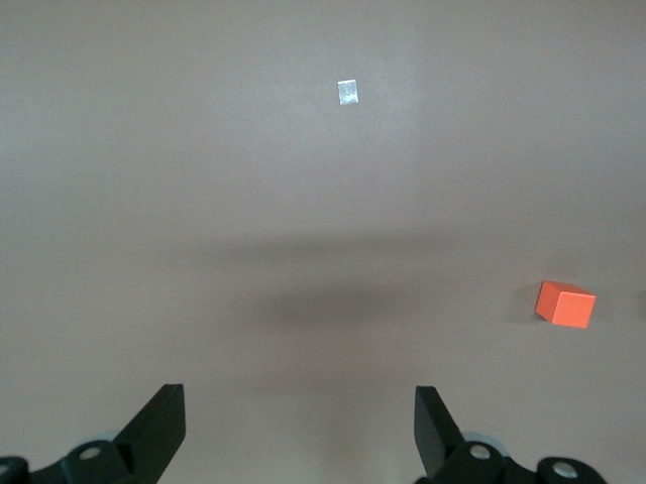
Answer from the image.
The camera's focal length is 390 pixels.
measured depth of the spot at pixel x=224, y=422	627 mm
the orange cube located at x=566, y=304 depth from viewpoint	531 mm
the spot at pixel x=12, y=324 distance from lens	595 mm
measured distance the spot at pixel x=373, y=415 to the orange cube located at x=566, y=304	330 mm
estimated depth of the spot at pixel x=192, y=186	547 mm
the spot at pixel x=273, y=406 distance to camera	620 mm
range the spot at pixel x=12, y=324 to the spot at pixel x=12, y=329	9 mm
